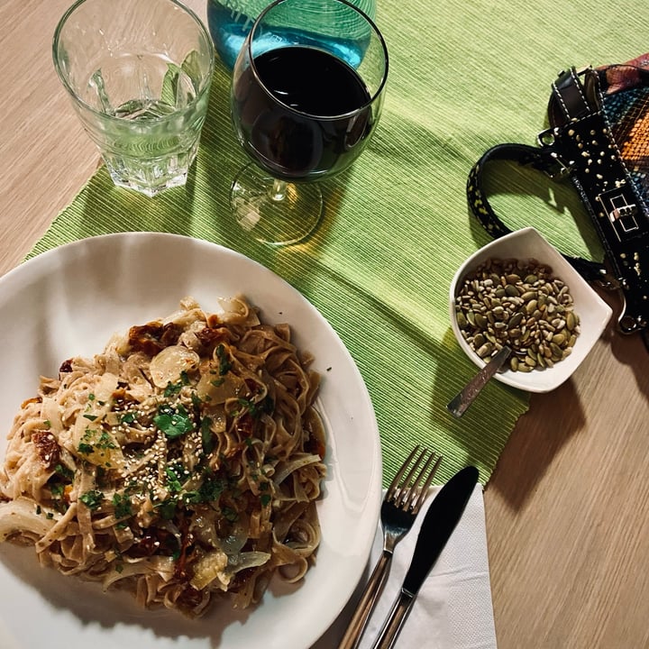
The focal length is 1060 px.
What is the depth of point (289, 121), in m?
0.572
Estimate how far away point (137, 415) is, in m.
0.599
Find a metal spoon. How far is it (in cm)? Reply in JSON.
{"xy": [477, 383], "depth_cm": 66.1}
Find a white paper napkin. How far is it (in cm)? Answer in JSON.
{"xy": [440, 592], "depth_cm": 63.0}
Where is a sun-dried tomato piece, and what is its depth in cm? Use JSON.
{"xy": [46, 448], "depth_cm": 59.1}
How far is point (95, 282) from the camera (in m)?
0.633
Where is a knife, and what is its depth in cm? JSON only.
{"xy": [428, 549], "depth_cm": 62.3}
